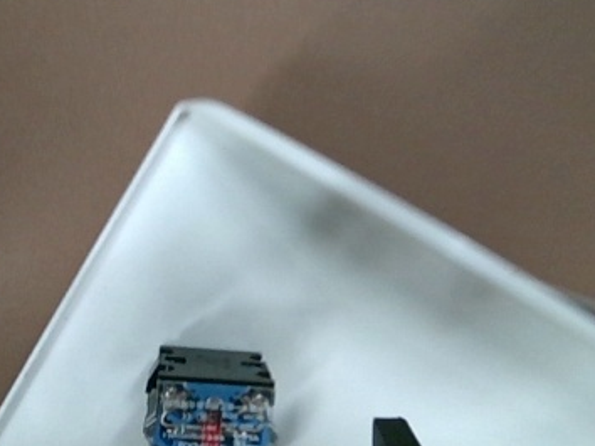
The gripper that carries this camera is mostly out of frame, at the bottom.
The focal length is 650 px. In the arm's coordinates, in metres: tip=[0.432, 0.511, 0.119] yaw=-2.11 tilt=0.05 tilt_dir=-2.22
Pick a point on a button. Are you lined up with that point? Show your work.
Button: at (209, 436)
Where the gripper would land: (183, 312)
Error right in the picture ≈ 0.008 m
Error up in the picture ≈ -0.028 m
Picture right, in the arm's axes = (cos(yaw), sin(yaw)) = (cos(-2.11), sin(-2.11)) = (-0.513, -0.858)
Picture up, in the arm's axes = (-sin(yaw), cos(yaw)) = (0.858, -0.513)
Move = error right × picture right + error up × picture up = 0.008 × (-0.513, -0.858) + (-0.028) × (0.858, -0.513) = (-0.028, 0.007) m
Target = tip + move = (0.432, 0.511) + (-0.028, 0.007) = (0.404, 0.518) m
Distance to move = √((-0.028)² + 0.007²) = 0.029 m
Lined up (within 0.02 m)? 0.029 ≥ 0.02, so no
